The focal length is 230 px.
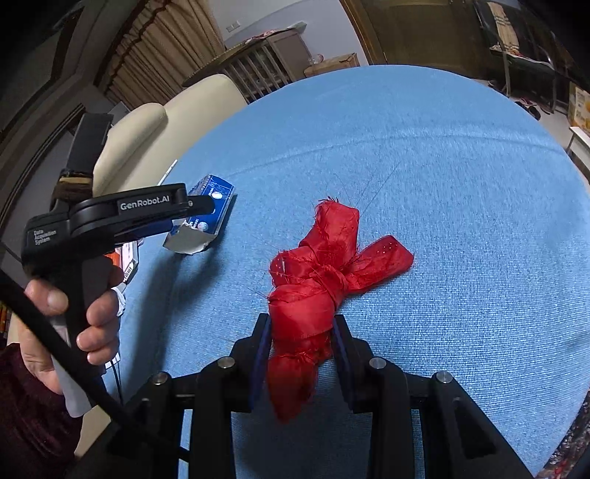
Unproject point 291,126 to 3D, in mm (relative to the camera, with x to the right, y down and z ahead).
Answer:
(-10, -215, 319)

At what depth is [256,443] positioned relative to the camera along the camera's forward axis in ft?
0.369

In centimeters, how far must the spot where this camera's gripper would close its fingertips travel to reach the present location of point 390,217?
10.1

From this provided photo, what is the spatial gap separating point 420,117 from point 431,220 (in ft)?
0.540

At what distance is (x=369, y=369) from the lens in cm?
7.0

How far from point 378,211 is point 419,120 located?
15.6 centimetres

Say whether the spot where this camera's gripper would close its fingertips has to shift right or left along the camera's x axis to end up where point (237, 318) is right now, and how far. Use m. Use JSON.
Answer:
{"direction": "left", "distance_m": 0.050}

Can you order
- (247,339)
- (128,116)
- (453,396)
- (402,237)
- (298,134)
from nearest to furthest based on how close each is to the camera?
(453,396), (247,339), (402,237), (298,134), (128,116)

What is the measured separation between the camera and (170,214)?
0.442 ft

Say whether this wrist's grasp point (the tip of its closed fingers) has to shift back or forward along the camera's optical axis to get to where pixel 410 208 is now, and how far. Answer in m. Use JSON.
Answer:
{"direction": "forward", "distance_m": 0.024}

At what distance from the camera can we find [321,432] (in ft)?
0.340

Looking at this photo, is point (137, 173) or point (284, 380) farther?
point (137, 173)

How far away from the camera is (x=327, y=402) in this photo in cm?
11.3

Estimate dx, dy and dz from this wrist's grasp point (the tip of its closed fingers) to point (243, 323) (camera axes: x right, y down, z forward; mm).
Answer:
(-44, 13, 39)

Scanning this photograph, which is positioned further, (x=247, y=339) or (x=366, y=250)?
(x=366, y=250)

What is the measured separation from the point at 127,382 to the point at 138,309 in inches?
4.27

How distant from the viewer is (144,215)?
11.3cm

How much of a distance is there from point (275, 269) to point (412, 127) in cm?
22.2

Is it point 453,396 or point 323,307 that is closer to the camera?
point 453,396

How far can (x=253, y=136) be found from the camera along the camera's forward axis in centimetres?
36.6

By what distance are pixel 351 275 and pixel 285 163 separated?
19.6cm

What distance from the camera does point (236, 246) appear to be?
0.218 meters

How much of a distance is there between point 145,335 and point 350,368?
0.861 feet

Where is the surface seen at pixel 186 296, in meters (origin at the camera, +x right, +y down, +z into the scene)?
(-0.118, 0.039, 0.217)

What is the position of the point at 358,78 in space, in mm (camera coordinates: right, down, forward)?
(129, -384, 349)

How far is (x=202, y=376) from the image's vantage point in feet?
0.208

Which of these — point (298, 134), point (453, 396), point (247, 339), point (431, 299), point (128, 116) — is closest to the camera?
point (453, 396)
